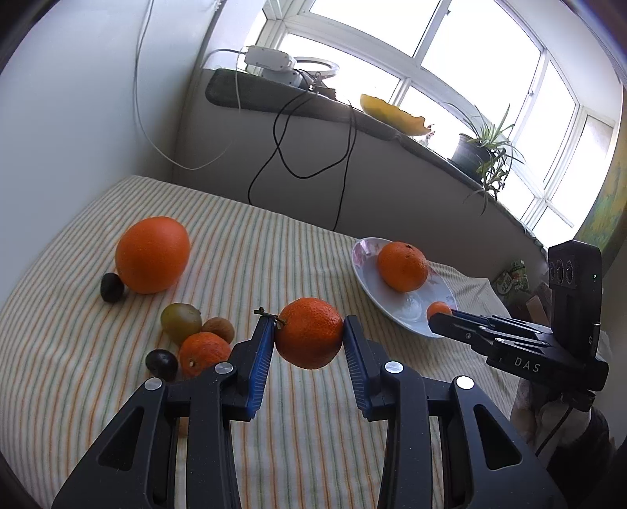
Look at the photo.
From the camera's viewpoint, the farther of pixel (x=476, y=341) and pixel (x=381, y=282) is pixel (x=381, y=282).
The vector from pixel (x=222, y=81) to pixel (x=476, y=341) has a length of 57.2 centimetres.
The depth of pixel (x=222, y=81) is 37.0 centimetres.
